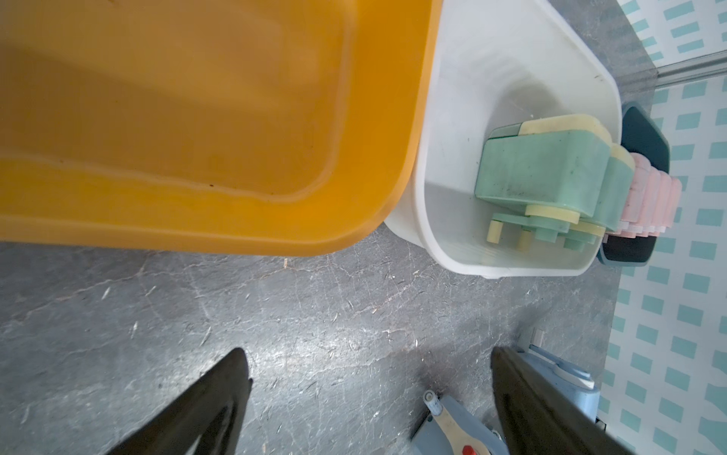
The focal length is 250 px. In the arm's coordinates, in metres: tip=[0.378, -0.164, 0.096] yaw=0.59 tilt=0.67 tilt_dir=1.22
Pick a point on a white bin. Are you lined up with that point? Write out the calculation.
White bin: at (516, 70)
Spot straight below the gripper: (298, 293)
Gap right in the picture ≈ 0.179 m
Gap up in the picture ≈ 0.157 m
Picture right, in the arm's axes = (cos(yaw), sin(yaw)) = (cos(0.59), sin(0.59)) = (0.831, 0.556)
Picture up, in the arm's axes = (-sin(yaw), cos(yaw)) = (-0.556, 0.831)
Move = gap right × picture right + gap up × picture up = 0.179 × (0.831, 0.556) + 0.157 × (-0.556, 0.831) = (0.061, 0.230) m
New position = tip + move = (0.378, -0.164) + (0.061, 0.230) = (0.439, 0.066) m
Distance to move = √(0.061² + 0.230²) = 0.238 m
Lined up (within 0.02 m)? 0.238 ≥ 0.02, so no
